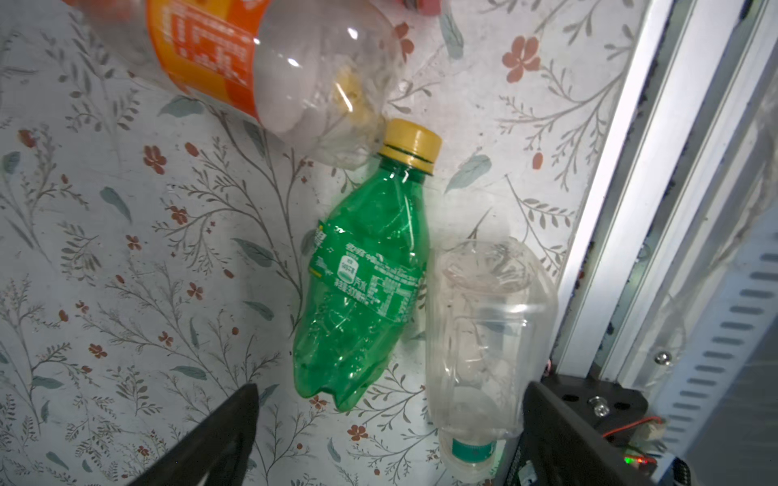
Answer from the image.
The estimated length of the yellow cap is 1 inch.
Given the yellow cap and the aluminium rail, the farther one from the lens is the aluminium rail.
